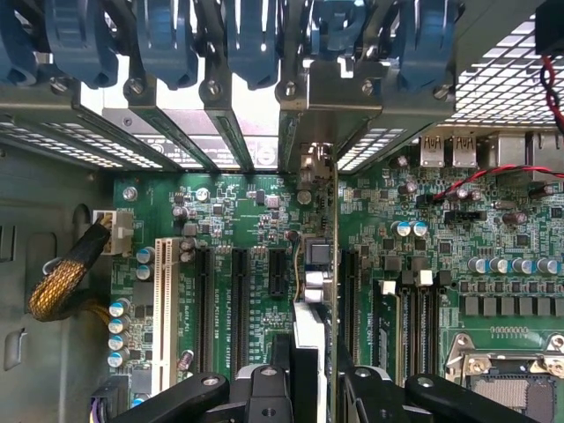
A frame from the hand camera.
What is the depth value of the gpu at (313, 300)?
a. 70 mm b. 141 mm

b. 141 mm

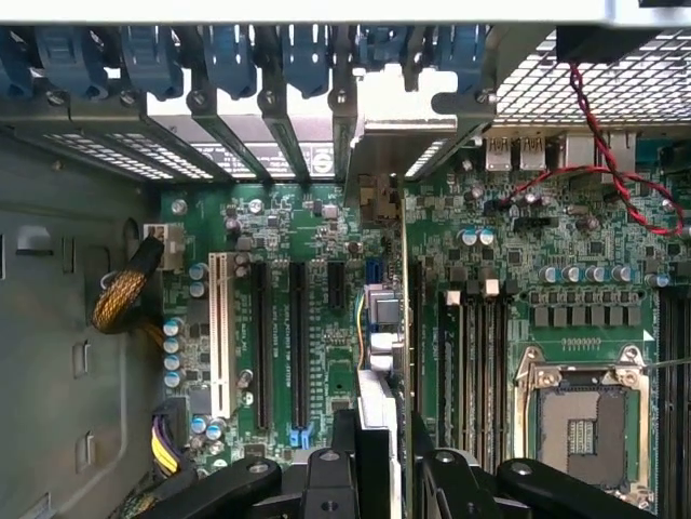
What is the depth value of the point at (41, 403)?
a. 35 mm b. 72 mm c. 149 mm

c. 149 mm

